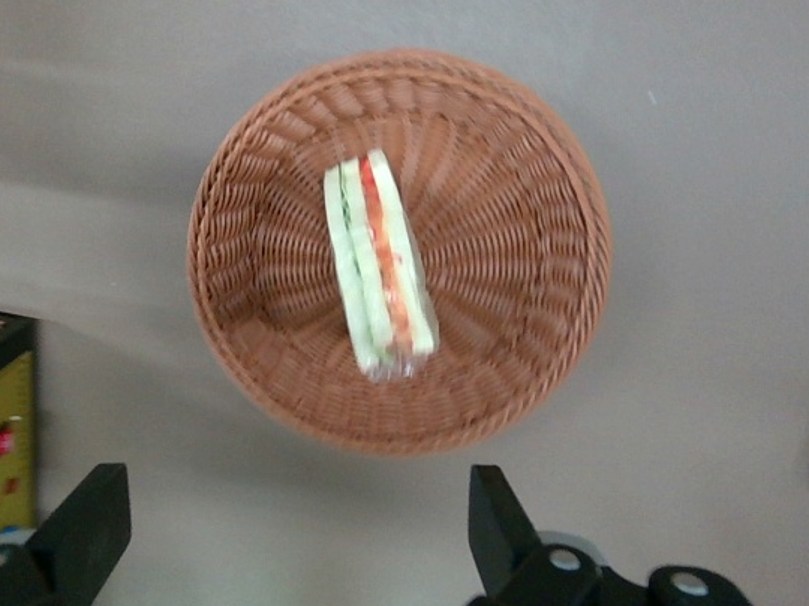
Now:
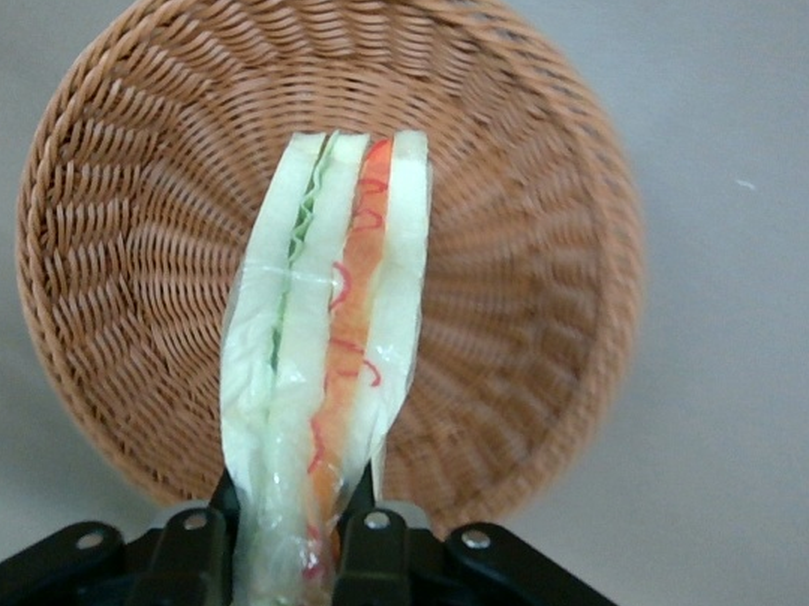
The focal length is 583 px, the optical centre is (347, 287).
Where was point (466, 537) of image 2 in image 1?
on the gripper
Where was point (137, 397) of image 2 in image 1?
[300, 383]
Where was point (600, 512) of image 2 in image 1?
[639, 350]
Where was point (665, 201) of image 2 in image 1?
[602, 126]
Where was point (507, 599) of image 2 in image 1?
on the gripper
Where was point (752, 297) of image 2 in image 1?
[684, 167]
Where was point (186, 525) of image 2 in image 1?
on the gripper
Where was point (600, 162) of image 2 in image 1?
[545, 126]
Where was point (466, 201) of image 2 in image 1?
[470, 176]
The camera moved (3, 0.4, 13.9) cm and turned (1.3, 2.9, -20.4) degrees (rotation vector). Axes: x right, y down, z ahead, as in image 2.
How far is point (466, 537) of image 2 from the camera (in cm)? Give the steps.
In image 1: it moves with the camera, so can't triangulate
Depth: about 10.9 cm
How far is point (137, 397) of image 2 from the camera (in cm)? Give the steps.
In image 1: (300, 383)
Lens distortion: small
With the camera's turn undone = (300, 383) rotated by (-1.3, -2.9, 20.4) degrees = (237, 369)
Shift in x = 237 - 137 = 100 px
Pixels from centre = 237 - 347 = -110 px
Depth = (focal length * move right - pixels from centre * move ahead) / shift = (583 * 3 - (-110) * 13.9) / 100 = (1749 - (-1529)) / 100 = 3278 / 100 = 32.8 cm
